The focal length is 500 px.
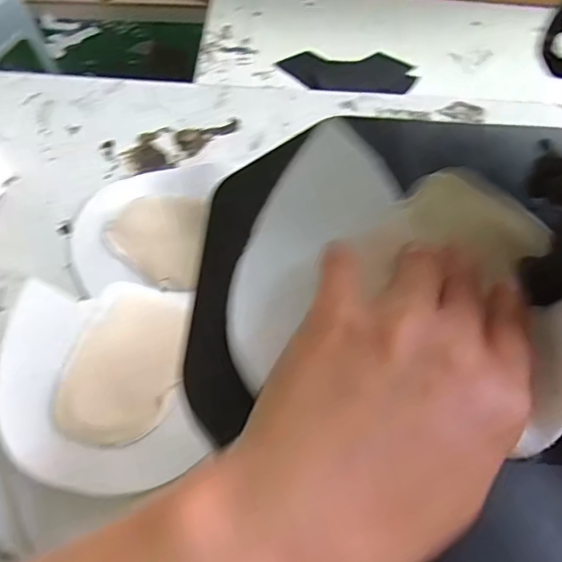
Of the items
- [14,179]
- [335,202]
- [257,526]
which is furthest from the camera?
[14,179]

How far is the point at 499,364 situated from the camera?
0.153 meters

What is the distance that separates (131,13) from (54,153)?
1.719 meters

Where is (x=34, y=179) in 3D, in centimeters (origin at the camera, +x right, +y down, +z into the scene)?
(-23.5, -9.6, 47.5)

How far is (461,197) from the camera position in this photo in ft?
0.794

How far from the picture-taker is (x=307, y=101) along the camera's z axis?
0.567 m

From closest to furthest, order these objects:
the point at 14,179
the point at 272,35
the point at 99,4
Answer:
the point at 14,179
the point at 272,35
the point at 99,4

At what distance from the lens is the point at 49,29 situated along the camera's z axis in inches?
73.79

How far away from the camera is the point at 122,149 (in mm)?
512

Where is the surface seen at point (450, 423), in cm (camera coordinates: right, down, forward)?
(4.5, 3.8, 13.4)

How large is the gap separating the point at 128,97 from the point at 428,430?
1.743 ft

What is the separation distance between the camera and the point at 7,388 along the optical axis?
0.317 meters

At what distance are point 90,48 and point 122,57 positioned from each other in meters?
0.131

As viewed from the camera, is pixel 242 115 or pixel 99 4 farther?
pixel 99 4

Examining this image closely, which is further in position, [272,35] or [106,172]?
[272,35]

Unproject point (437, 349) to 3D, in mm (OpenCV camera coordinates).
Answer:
(44, 19, 140)

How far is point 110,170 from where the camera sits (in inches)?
19.48

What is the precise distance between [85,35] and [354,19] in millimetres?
1549

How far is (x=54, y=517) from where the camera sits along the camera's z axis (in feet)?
0.934

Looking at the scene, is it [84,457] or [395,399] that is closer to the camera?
[395,399]

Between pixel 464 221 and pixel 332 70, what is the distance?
1.573 ft

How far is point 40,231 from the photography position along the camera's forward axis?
447 millimetres

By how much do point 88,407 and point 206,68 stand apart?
472 mm
